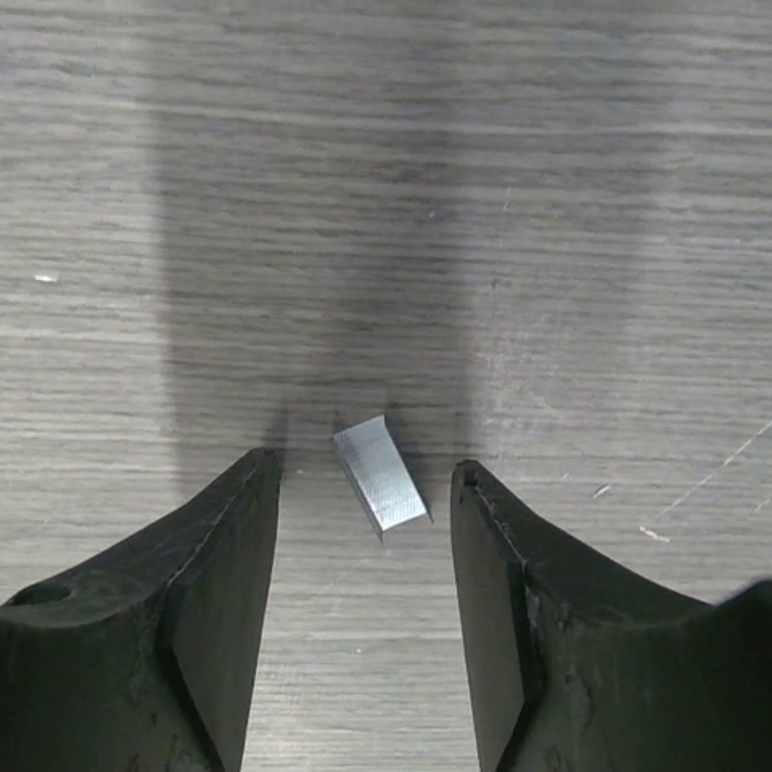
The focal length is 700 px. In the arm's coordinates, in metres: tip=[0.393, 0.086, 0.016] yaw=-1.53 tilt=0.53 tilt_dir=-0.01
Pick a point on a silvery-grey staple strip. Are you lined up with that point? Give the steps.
Silvery-grey staple strip: at (364, 446)
Where the gripper would land: (361, 461)
Error right in the picture ~ 0.000 m
Error up in the picture ~ 0.004 m
Picture right, in the arm's axes = (cos(yaw), sin(yaw)) = (cos(-1.53), sin(-1.53)) = (0.041, -0.999)
Picture up, in the arm's axes = (-sin(yaw), cos(yaw)) = (0.999, 0.041)
Move = error right * picture right + error up * picture up = 0.000 * (0.041, -0.999) + 0.004 * (0.999, 0.041) = (0.004, 0.000) m
Goal = tip + move = (0.393, 0.086) + (0.004, 0.000) = (0.397, 0.086) m
Distance to move = sqrt(0.004**2 + 0.000**2) = 0.004 m
Lined up (within 0.02 m)? 0.004 < 0.02, so yes
